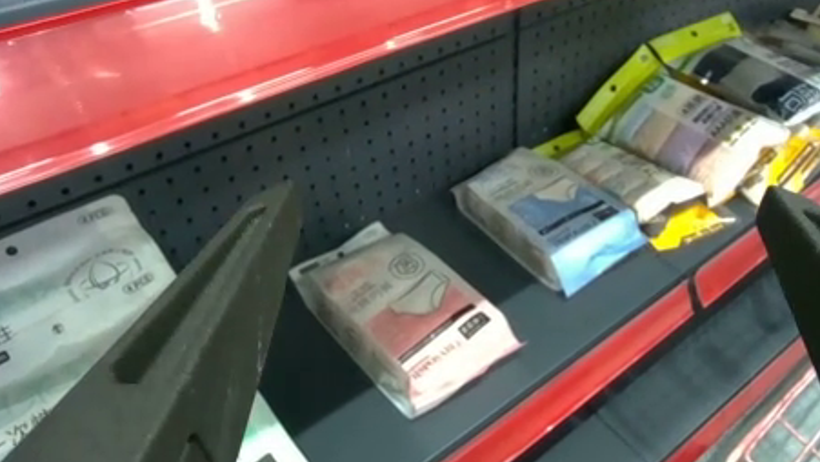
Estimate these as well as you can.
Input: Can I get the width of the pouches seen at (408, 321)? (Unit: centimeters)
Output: That'd be about 12.0 centimeters.
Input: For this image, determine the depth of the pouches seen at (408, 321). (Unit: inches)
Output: I'd estimate 20.6 inches.
